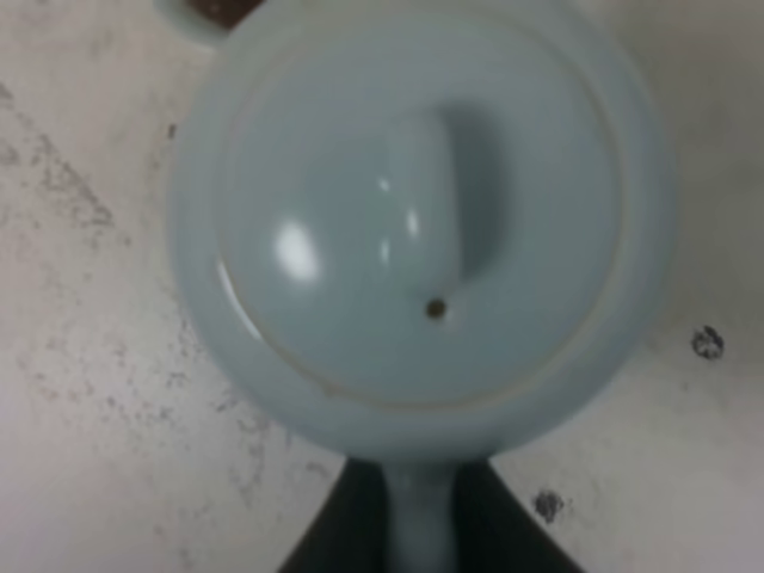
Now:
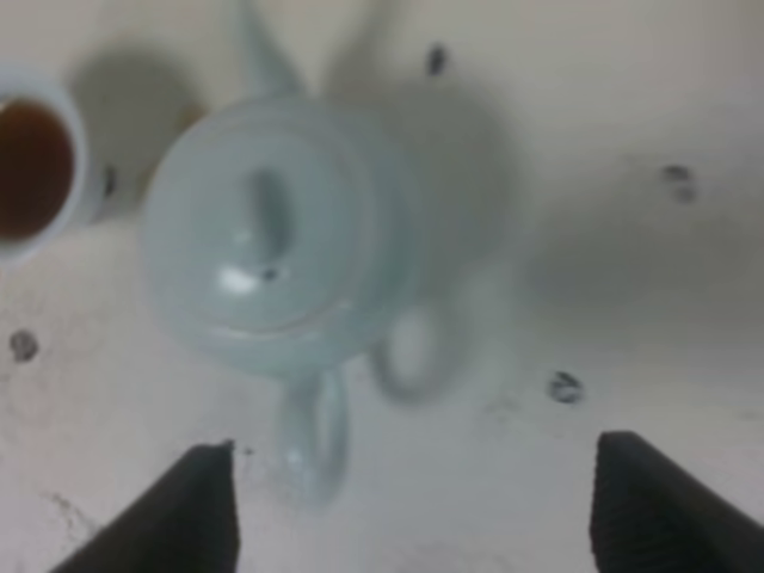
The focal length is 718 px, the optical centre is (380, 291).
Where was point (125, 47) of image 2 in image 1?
out of view
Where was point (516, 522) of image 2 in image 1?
[613, 448]
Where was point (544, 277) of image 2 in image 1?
[724, 229]
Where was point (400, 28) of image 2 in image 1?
out of view
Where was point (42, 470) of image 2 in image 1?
[168, 268]
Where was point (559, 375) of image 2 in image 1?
[703, 326]
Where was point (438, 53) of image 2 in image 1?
out of view
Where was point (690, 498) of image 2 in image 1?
on the gripper
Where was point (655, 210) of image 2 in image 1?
out of view
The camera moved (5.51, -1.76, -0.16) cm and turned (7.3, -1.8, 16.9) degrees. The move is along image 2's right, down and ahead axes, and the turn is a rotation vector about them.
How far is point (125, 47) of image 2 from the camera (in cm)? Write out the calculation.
Same point in image 1: out of view, so can't triangulate
Depth by eye ≈ 24.0 cm
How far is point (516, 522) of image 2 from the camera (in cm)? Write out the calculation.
Same point in image 1: (613, 448)
Lens distortion: small
Without the rotation = (613, 448) rotated by (-7.3, 1.8, -16.9) degrees = (697, 466)
Disparity in x = 697 - 516 = 181 px
Pixels from centre = 697 - 380 = 317 px
Depth = (focal length × move right - pixels from centre × move ahead) / disparity = (718 × 5.51 - 317 × (-0.16)) / 181 = (3956.18 - (-50.72)) / 181 = 4006.9 / 181 = 22.1 cm
